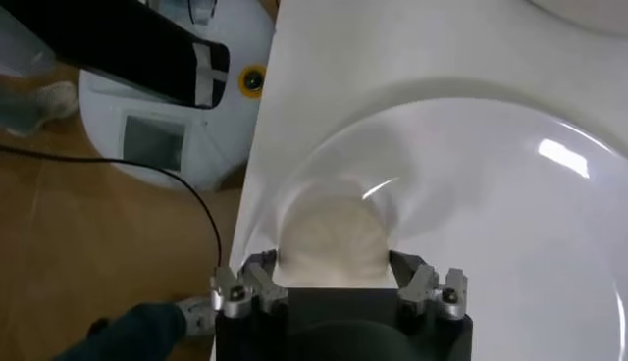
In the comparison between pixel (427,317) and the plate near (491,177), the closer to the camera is pixel (427,317).
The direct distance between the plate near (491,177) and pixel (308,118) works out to 146 millimetres.
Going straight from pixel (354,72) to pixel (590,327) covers 255 millimetres.
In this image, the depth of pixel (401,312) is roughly 151 millimetres.
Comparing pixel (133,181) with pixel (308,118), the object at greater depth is pixel (133,181).
